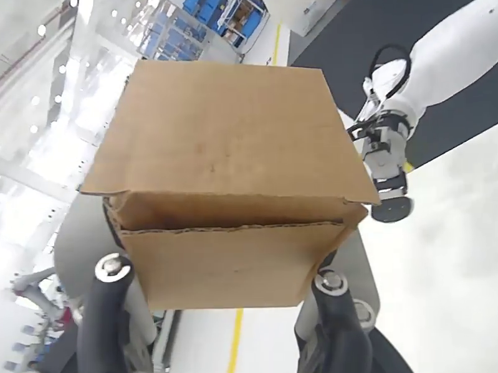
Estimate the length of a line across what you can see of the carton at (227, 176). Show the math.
True size ≈ 10.6 cm
Opposite edges: (224, 307), (230, 64)
Apparent size = √((230 - 224)² + (307 - 64)²) = 243 px
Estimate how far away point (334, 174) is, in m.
0.089
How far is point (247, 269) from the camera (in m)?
0.111
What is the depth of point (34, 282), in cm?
299.6
